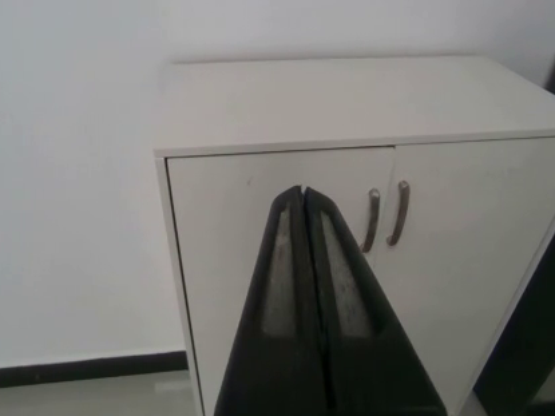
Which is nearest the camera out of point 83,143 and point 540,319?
Point 83,143
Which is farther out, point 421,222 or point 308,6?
Point 308,6
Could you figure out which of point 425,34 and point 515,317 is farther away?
Point 515,317
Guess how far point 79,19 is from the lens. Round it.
0.59m
